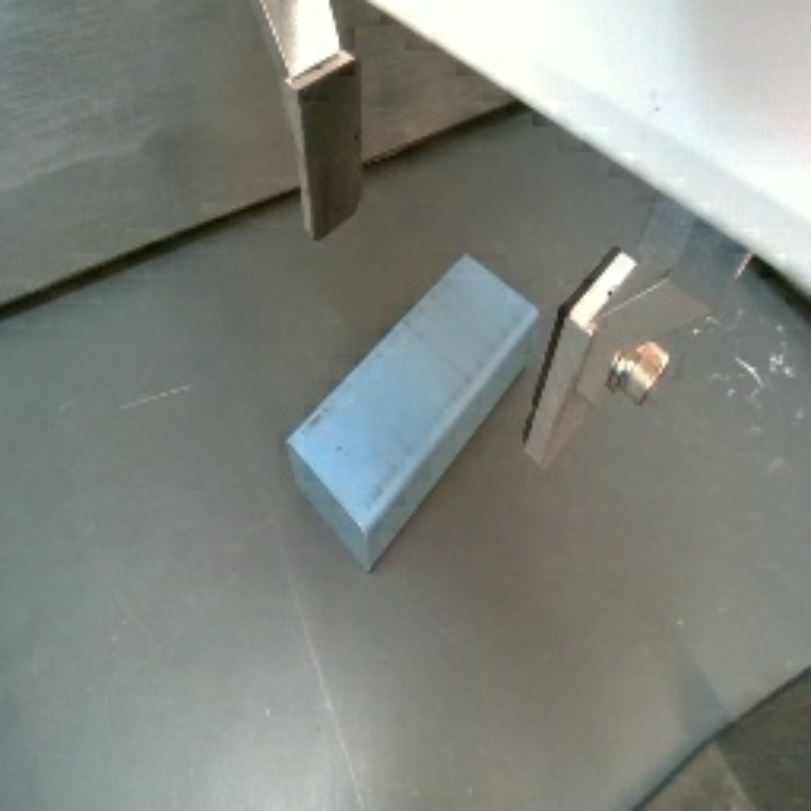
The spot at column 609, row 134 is 0.13 meters above the work surface.
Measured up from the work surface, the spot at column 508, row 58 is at 0.13 meters.
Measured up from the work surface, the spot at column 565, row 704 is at 0.00 meters.
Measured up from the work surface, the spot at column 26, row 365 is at 0.00 meters.
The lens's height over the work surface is 0.17 meters.
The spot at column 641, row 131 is 0.13 meters above the work surface.
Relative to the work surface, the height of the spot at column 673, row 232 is 0.11 meters.
